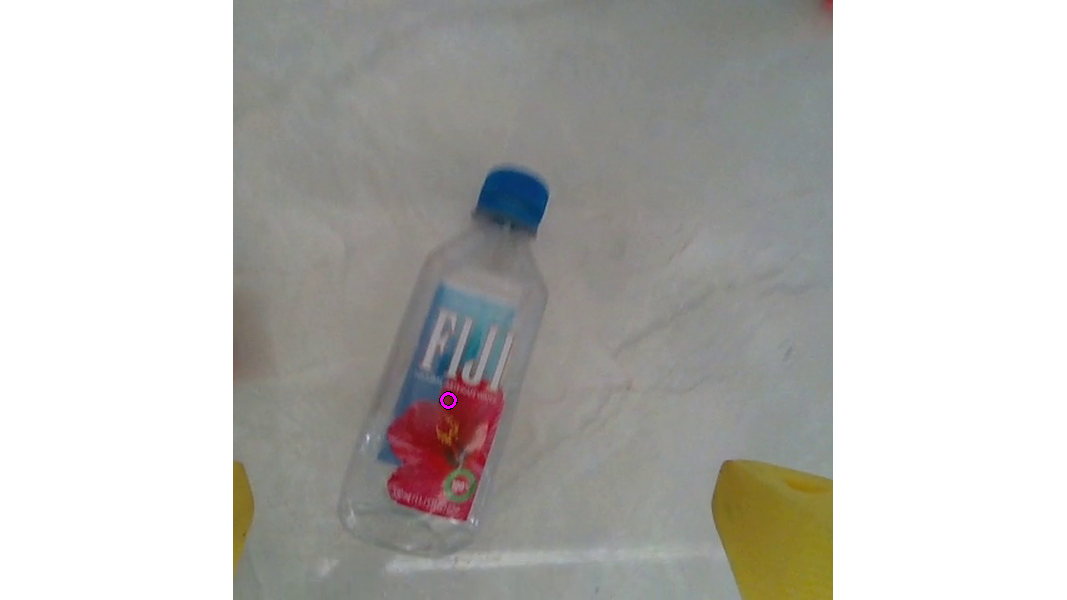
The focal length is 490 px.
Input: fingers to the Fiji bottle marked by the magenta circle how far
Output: 9.3 centimeters
